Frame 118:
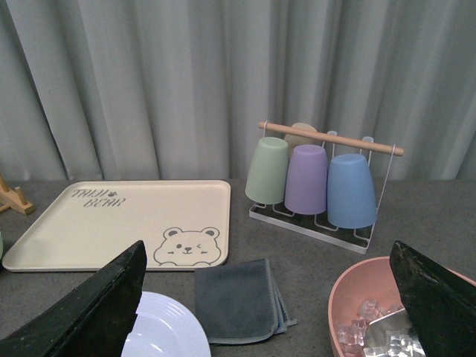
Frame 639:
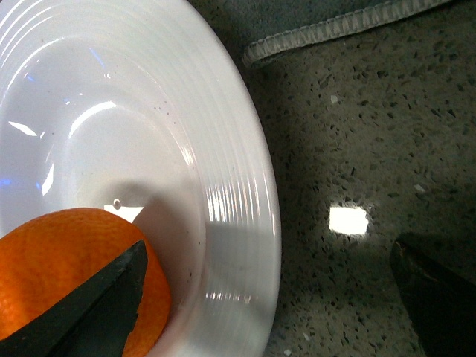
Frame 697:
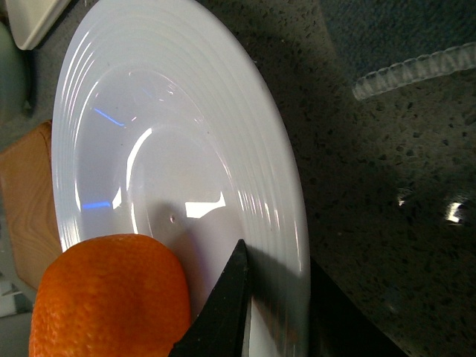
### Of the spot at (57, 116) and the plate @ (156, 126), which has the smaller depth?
the plate @ (156, 126)

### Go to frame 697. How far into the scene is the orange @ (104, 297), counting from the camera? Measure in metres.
0.110 m

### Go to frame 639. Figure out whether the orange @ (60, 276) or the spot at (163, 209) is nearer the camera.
the orange @ (60, 276)

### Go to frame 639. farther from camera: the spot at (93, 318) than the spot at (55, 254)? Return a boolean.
false

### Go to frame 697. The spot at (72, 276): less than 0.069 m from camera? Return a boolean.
false

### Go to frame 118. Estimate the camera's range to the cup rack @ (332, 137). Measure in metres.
0.517 m

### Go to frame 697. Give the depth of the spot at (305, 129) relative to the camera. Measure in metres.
0.114 m

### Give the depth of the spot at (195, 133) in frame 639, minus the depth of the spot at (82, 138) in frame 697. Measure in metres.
-0.080 m

